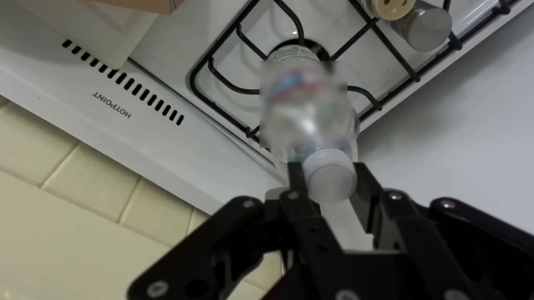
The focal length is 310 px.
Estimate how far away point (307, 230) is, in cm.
9.6
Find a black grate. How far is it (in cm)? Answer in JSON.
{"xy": [382, 101], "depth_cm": 45.1}
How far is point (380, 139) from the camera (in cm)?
51.9
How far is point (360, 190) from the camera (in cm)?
15.0
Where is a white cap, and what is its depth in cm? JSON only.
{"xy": [327, 166], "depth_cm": 15.2}
